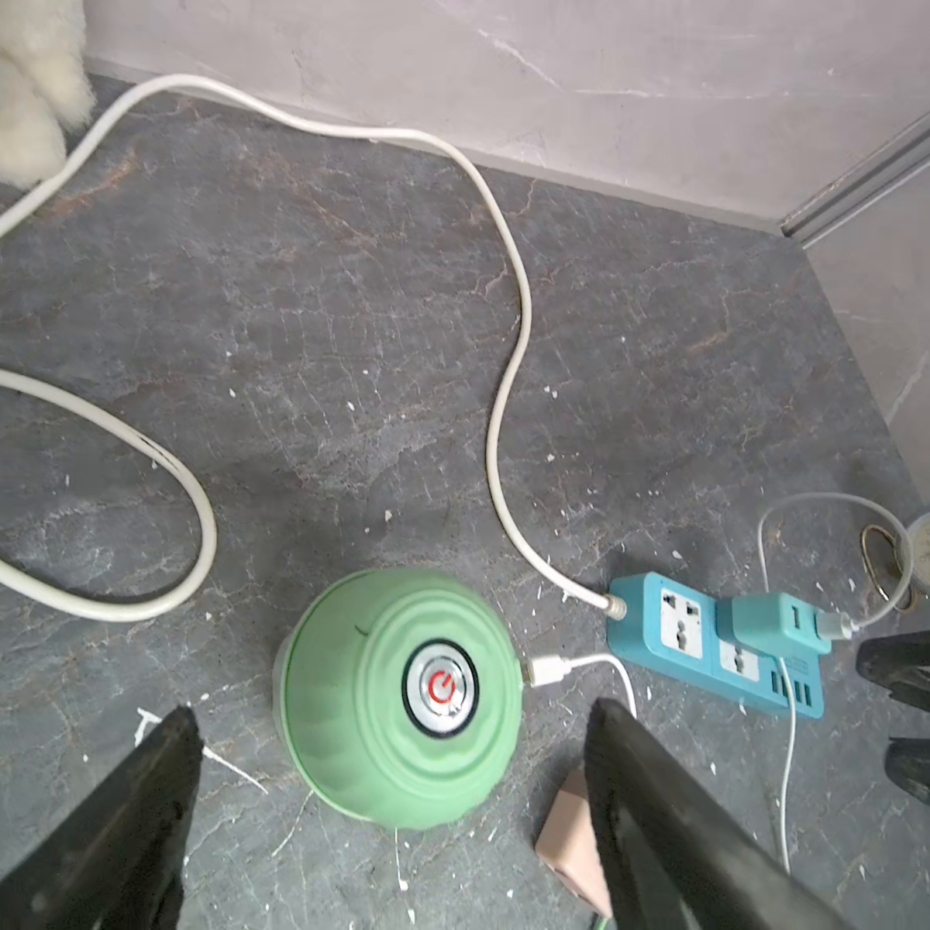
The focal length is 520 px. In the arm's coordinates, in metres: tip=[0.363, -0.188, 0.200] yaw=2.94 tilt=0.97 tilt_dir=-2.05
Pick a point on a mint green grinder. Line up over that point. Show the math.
Mint green grinder: pixel (394, 669)
Going straight down, the gripper lands at: (282, 724)
Gap right in the image ≈ 0.029 m
Gap up in the image ≈ 0.016 m
Image right, in the arm's axes = (cos(yaw), sin(yaw)) = (cos(2.94), sin(2.94)) = (-0.980, 0.200)
Image up, in the arm's axes = (-sin(yaw), cos(yaw)) = (-0.200, -0.980)
Move = gap right · image right + gap up · image up = 0.029 · (-0.980, 0.200) + 0.016 · (-0.200, -0.980) = (-0.032, -0.010) m
Target = tip + move = (0.363, -0.188) + (-0.032, -0.010) = (0.331, -0.198) m
Distance to move = √((-0.032)² + (-0.010)²) = 0.034 m
Lined up before the move (within 0.02 m)? 0.034 ≥ 0.02, so no
